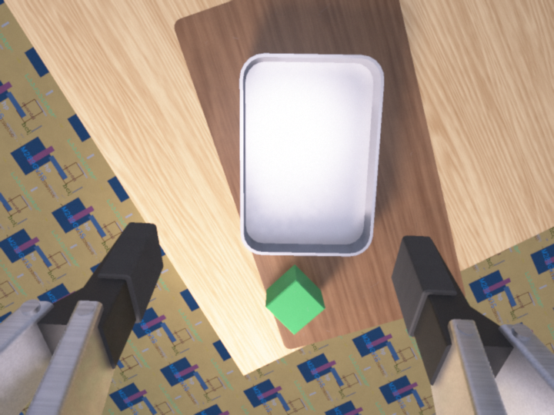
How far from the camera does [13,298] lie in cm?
142.8

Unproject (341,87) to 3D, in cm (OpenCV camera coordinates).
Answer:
(6.9, -12.9, 41.4)

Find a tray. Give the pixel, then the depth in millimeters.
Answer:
(309, 153), 429 millimeters

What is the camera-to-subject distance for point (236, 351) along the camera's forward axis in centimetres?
48.8

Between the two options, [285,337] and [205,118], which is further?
[285,337]

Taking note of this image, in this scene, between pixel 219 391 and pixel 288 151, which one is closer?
pixel 288 151

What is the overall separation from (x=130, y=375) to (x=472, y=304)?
52.48 inches

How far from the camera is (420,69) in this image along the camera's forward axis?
41.2cm

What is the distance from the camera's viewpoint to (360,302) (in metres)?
0.472

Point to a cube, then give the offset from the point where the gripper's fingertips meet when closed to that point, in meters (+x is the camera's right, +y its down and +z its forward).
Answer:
[294, 300], offset (0.019, 0.085, 0.275)

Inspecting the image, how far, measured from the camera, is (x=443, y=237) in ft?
1.486

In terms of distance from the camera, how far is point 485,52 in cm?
40.8

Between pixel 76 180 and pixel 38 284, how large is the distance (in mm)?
430

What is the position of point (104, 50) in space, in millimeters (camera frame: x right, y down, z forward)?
(-184, -168, 410)

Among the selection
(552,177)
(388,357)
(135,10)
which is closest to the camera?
(135,10)

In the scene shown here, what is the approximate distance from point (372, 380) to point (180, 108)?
1.415m

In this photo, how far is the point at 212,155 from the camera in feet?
1.422

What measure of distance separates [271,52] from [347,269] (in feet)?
0.858

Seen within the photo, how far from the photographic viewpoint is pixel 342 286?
1.533 ft
